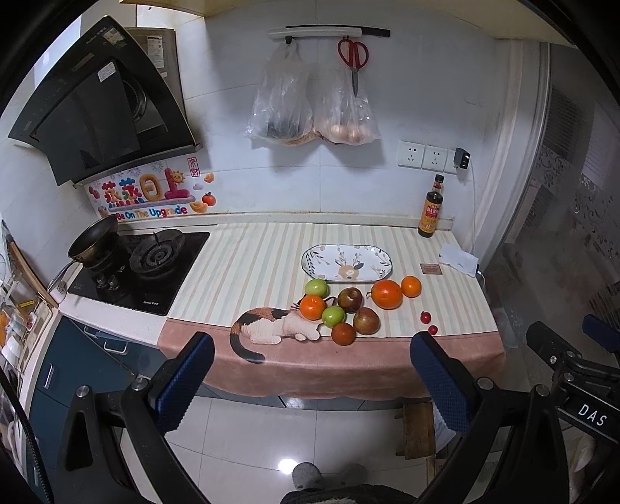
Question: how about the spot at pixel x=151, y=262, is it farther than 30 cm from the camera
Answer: Yes

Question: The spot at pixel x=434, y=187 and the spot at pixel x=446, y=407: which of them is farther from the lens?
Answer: spot at pixel x=434, y=187

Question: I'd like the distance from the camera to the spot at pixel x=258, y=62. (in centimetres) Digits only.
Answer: 50.9

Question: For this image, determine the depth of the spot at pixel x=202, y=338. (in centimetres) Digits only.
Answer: 10.3

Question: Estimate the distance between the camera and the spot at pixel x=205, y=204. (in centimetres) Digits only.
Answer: 88.2

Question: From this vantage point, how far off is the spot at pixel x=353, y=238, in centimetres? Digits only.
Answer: 83.8

